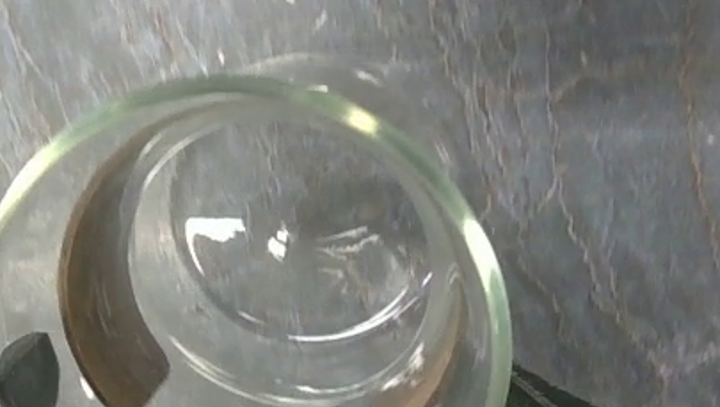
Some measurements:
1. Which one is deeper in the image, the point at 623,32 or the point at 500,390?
the point at 623,32
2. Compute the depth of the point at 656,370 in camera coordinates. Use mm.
roughly 236 millimeters
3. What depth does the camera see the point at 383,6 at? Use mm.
roughly 222 millimeters
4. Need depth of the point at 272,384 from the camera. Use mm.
roughly 236 millimeters
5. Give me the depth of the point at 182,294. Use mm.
roughly 232 millimeters
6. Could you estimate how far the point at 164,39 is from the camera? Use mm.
roughly 224 millimeters
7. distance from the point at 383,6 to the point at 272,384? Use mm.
roughly 118 millimeters
